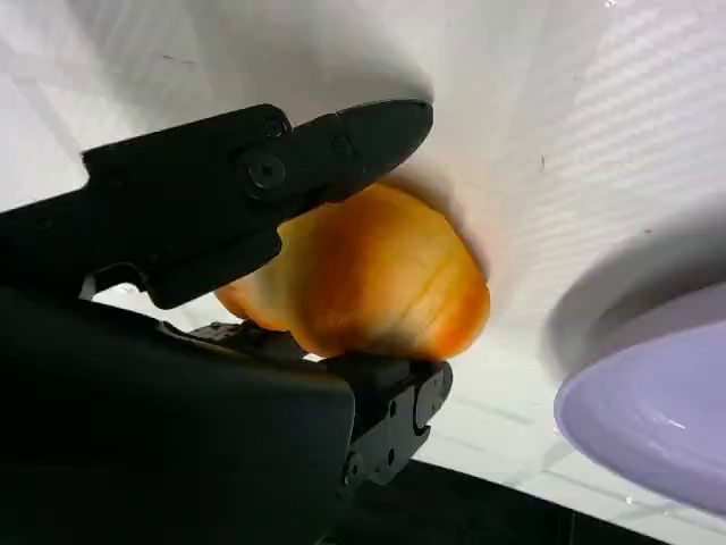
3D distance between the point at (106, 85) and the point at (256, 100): 0.06 metres
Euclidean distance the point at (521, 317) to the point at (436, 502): 0.61 metres
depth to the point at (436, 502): 0.69 metres
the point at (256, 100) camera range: 0.14 metres
